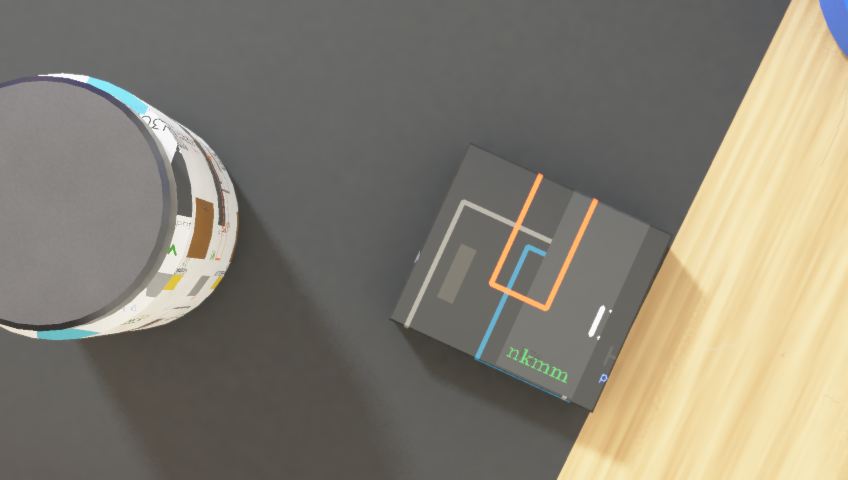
the box at [531, 277] observed depth: 50 centimetres
farthest of the spot at [407, 287] and the jar at [104, 211]: the spot at [407, 287]
the spot at [589, 384] camera range: 50 centimetres
the spot at [654, 163] / the jar at [104, 211] distance: 23 centimetres
the spot at [842, 136] depth value: 53 centimetres
the spot at [480, 15] to the spot at [165, 166] depth separation: 12 centimetres
